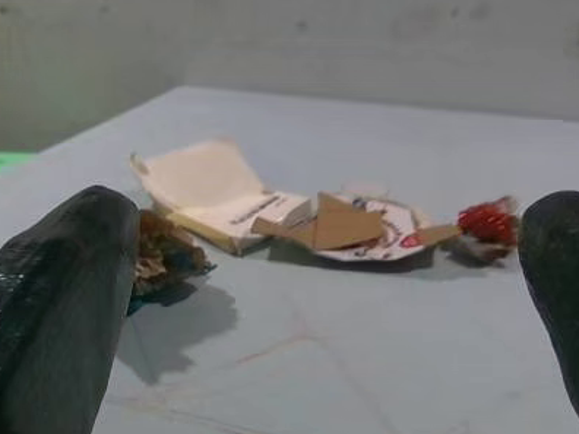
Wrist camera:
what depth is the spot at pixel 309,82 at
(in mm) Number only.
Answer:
970
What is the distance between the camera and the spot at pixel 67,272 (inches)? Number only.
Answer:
2.8
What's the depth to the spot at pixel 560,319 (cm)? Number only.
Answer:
9.0
